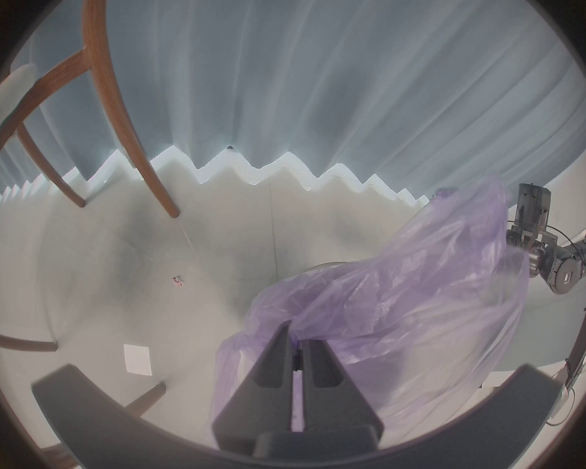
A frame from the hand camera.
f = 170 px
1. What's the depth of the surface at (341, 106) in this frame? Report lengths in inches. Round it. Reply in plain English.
The distance from the camera to the surface at (341, 106) is 13 in.
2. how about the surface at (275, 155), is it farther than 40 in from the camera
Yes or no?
No
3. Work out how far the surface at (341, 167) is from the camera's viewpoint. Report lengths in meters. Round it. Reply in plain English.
The camera is separated from the surface at (341, 167) by 0.64 m.
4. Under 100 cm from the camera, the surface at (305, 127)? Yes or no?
Yes
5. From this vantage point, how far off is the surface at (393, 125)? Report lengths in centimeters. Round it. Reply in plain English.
Seen from the camera, the surface at (393, 125) lies at a depth of 41 cm.
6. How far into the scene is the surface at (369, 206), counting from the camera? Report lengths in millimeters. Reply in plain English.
Looking through the camera, the surface at (369, 206) is about 628 mm away.
